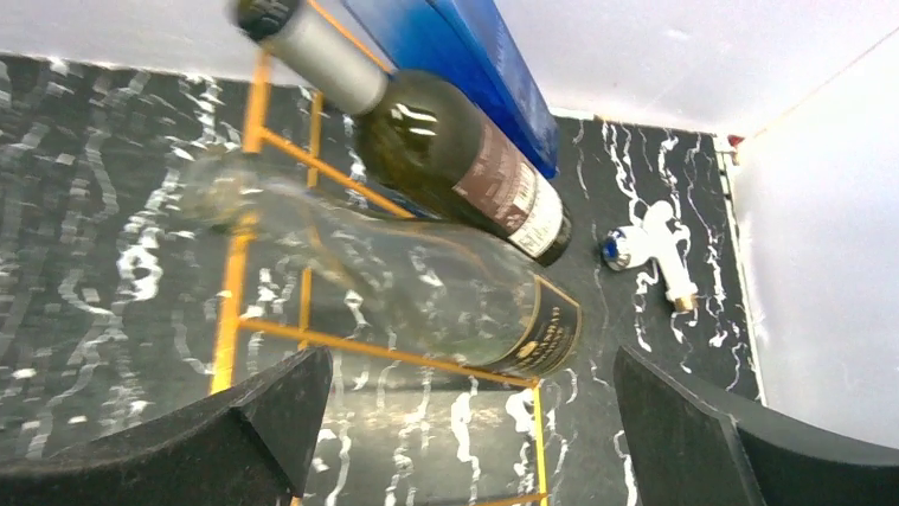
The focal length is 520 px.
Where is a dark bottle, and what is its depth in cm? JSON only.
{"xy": [437, 153], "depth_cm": 28.3}
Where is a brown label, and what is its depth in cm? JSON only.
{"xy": [548, 340], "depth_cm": 33.6}
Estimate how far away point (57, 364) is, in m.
0.356
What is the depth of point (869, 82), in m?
0.436
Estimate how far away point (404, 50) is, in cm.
30.8
